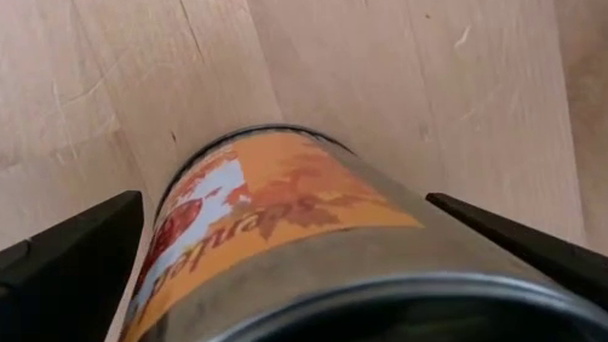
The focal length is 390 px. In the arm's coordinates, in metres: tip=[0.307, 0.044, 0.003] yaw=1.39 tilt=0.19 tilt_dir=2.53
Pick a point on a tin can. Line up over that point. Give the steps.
Tin can: pixel (308, 266)
Where the gripper would land: (289, 208)
Gap right in the picture ~ -0.007 m, after correcting for the viewing angle (in raw pixels, the point is right of the landing spot)
Gap up in the picture ~ 0.010 m, after correcting for the viewing angle (in raw pixels, the point is below the landing spot)
Picture right, in the arm's axes = (cos(yaw), sin(yaw)) = (cos(1.39), sin(1.39)) = (0.180, 0.984)
Picture up, in the arm's axes = (-sin(yaw), cos(yaw)) = (-0.984, 0.180)
Move = gap right * picture right + gap up * picture up = -0.007 * (0.180, 0.984) + 0.010 * (-0.984, 0.180) = (-0.011, -0.005) m
Goal = tip + move = (0.307, 0.044) + (-0.011, -0.005) = (0.296, 0.039) m
Length of the move = sqrt((-0.011)**2 + (-0.005)**2) = 0.012 m
Lined up already (within 0.02 m)? 0.012 < 0.02, so yes
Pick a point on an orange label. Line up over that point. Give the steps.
Orange label: pixel (268, 194)
Where the gripper would land: (289, 208)
Gap right in the picture ~ -0.010 m
Gap up in the picture ~ 0.014 m
Picture right, in the arm's axes = (cos(yaw), sin(yaw)) = (cos(1.39), sin(1.39)) = (0.180, 0.984)
Picture up, in the arm's axes = (-sin(yaw), cos(yaw)) = (-0.984, 0.180)
Move = gap right * picture right + gap up * picture up = -0.010 * (0.180, 0.984) + 0.014 * (-0.984, 0.180) = (-0.016, -0.007) m
Goal = tip + move = (0.307, 0.044) + (-0.016, -0.007) = (0.291, 0.037) m
Length of the move = sqrt((-0.016)**2 + (-0.007)**2) = 0.017 m
Lined up already (within 0.02 m)? 0.017 < 0.02, so yes
